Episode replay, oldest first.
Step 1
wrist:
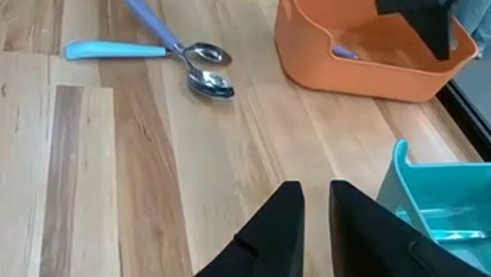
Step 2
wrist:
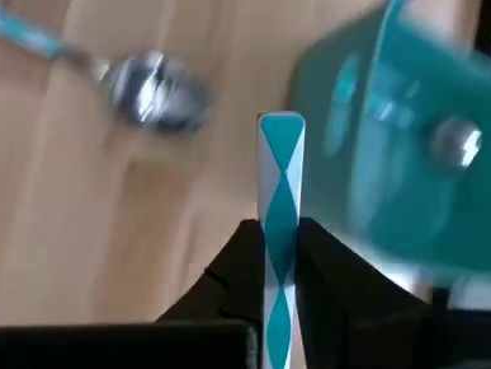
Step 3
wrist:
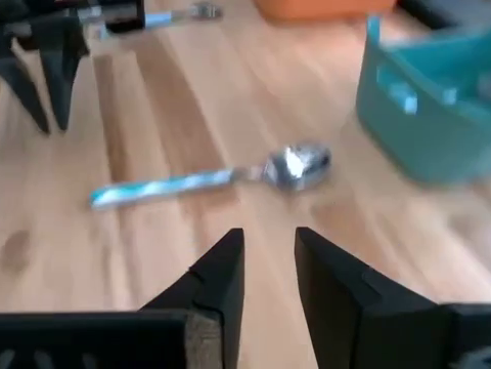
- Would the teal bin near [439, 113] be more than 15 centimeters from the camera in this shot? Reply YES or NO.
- YES.
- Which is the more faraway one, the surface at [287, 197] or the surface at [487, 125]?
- The surface at [287, 197], by depth.
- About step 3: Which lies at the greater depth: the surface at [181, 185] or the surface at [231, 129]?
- It would be the surface at [231, 129].
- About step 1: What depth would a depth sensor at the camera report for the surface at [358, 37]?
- I'd estimate 55.7 centimeters.
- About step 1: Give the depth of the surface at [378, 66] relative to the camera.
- I'd say 43.7 centimeters.
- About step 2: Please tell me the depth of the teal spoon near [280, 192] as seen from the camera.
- The camera is 9.3 centimeters from the teal spoon near [280, 192].
